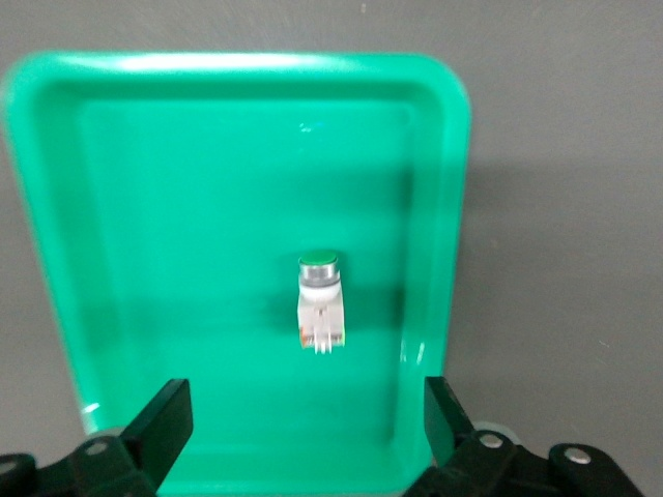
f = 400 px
dist the green tray located at (445, 155) to the spot at pixel (433, 434) in mm? Number only.
160
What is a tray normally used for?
Holding or carrying items.
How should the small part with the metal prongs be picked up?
Grip it gently by the sides of its body so the prongs don't get bent.
What distance separates the spot at pixel (433, 434) from the camera in mm? Number only.
136
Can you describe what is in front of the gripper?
A shallow green tray with rounded corners rests on a plain grey surface. Inside it is a single small part with a green round top, a silver collar and a white body with metal prongs. Two black gripper fingers reach in from the bottom corners of the view.
Of the spot at pixel (180, 225) and the green tray located at (445, 155), which has the smaller depth?
green tray located at (445, 155)
